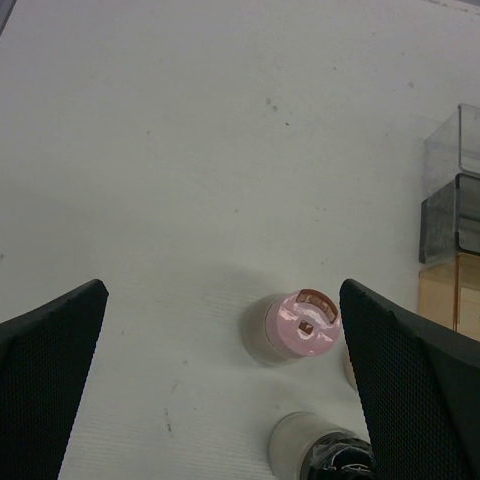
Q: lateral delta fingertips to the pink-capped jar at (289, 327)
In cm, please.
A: Should be 4.3 cm right.
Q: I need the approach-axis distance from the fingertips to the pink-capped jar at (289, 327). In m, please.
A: Estimated 0.054 m.
